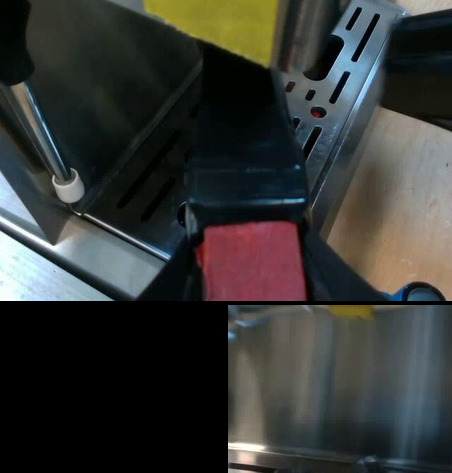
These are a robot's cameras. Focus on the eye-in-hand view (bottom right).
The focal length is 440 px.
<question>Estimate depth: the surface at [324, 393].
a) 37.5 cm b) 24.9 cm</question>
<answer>b</answer>
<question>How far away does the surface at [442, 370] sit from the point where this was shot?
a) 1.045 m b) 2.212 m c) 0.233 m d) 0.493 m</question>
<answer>c</answer>
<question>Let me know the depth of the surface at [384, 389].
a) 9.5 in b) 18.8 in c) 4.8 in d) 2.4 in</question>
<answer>a</answer>
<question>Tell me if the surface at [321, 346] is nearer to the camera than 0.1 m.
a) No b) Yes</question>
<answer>a</answer>
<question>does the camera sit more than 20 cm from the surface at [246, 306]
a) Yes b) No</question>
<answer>b</answer>
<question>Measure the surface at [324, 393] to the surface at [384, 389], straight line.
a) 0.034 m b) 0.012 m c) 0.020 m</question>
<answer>a</answer>
